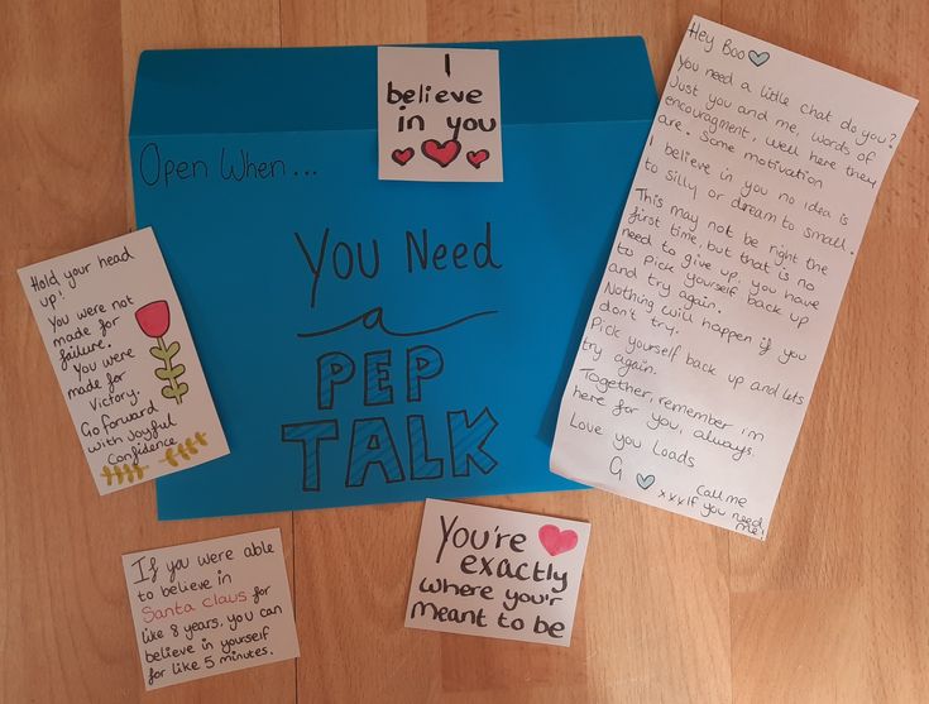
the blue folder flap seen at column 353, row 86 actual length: 226mm
